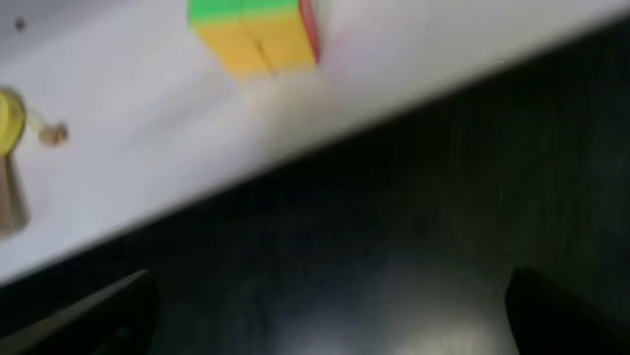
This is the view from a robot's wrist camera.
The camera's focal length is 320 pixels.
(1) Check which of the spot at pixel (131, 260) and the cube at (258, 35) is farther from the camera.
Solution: the spot at pixel (131, 260)
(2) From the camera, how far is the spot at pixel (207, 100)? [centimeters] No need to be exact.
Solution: Roughly 19 centimeters.
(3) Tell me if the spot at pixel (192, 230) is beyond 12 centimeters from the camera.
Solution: yes
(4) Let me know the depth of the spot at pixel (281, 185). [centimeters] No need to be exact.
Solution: Roughly 26 centimeters from the viewpoint.
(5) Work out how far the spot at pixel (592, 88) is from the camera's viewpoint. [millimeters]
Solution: I'd say 235 millimeters.
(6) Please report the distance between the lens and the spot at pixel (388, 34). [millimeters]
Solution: Somewhere near 175 millimeters.
